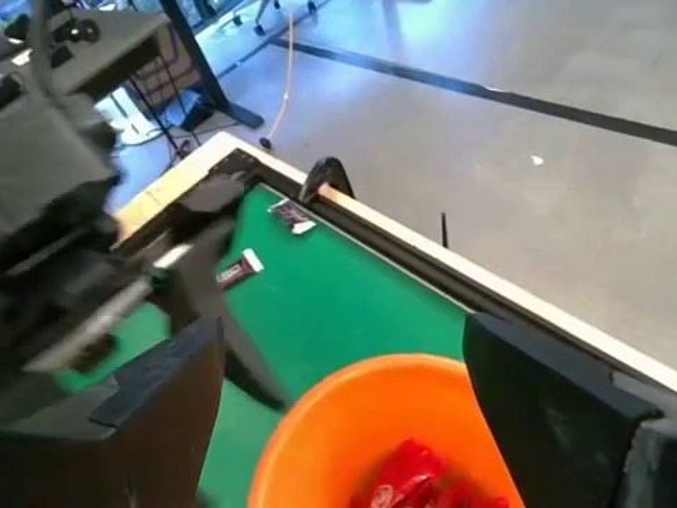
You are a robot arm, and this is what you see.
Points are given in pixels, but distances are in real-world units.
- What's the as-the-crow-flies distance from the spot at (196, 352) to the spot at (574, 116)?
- About 2.020 m.
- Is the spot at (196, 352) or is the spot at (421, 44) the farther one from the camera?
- Looks like the spot at (421, 44).
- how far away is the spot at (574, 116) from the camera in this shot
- Maybe 1.796 m.
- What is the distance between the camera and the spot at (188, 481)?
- Roughly 0.082 m from the viewpoint.
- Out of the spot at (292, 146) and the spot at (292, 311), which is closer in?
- That's the spot at (292, 311).
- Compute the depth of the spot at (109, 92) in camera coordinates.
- Looks like 0.829 m.
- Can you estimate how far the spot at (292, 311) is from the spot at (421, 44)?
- About 2.352 m.
